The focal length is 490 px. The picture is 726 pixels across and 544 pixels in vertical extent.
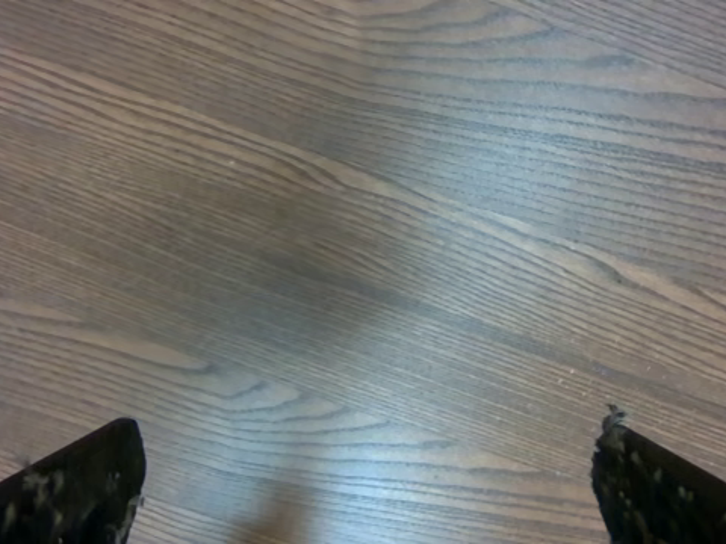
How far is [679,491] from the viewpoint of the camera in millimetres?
68

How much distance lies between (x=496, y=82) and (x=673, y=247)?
162 millimetres

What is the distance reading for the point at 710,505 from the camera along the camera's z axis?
0.06 meters

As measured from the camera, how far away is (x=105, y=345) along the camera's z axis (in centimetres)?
35.3

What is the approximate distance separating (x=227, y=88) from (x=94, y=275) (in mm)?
159

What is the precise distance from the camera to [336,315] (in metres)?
0.34

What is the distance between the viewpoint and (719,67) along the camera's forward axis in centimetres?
30.1

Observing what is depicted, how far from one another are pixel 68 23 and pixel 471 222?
28.7 centimetres

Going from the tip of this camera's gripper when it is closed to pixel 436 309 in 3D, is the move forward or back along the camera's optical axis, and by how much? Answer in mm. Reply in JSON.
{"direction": "forward", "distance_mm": 243}

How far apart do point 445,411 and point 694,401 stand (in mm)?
179

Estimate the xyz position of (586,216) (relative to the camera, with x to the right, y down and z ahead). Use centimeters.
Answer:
(14.8, -3.7, 32.2)

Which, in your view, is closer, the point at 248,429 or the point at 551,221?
the point at 551,221

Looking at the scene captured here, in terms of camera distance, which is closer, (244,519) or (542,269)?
(542,269)

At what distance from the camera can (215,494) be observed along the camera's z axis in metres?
0.37

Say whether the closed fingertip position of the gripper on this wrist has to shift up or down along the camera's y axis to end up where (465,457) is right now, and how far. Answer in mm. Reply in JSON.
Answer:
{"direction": "down", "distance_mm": 102}

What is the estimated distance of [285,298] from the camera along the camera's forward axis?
0.34 m

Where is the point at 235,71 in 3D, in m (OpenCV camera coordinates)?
(-0.081, -0.128, 0.314)

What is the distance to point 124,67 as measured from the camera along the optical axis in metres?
0.32

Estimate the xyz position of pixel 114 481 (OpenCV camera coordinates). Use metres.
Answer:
(-0.043, 0.036, 0.086)

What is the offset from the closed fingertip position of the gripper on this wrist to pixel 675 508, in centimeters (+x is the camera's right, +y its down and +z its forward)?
(4.4, 0.1, -2.5)

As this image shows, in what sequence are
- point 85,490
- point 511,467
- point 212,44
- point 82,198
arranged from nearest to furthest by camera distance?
point 85,490
point 212,44
point 82,198
point 511,467

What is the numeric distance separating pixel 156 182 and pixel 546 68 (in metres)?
0.26

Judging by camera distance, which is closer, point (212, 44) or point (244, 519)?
point (212, 44)

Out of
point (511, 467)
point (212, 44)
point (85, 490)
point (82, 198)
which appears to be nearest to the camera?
point (85, 490)

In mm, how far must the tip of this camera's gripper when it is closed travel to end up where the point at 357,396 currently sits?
264

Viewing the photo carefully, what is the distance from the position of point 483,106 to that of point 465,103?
0.01 metres

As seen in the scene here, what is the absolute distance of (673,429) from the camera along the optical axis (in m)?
0.35
